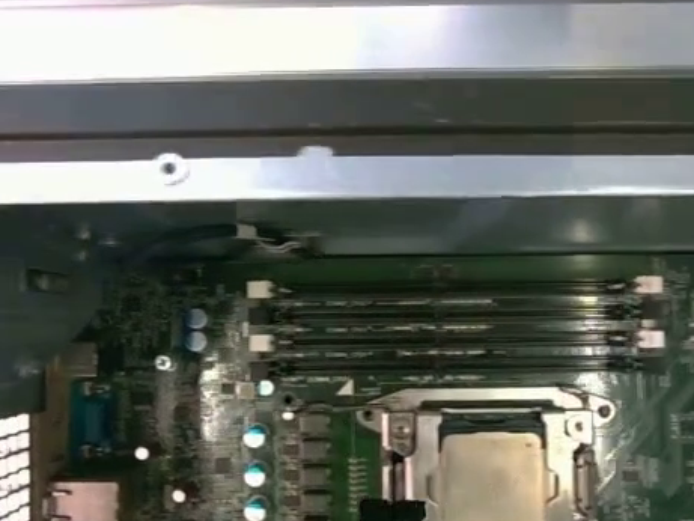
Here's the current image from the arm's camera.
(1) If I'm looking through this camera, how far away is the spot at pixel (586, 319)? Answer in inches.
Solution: 9.3 inches
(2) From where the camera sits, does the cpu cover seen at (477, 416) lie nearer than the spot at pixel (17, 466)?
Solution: no
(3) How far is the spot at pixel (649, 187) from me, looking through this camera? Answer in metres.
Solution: 0.093 metres
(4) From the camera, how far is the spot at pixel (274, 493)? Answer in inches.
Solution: 9.1 inches
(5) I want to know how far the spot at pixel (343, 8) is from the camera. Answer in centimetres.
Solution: 28.0 centimetres
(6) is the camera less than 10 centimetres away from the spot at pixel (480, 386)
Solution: no
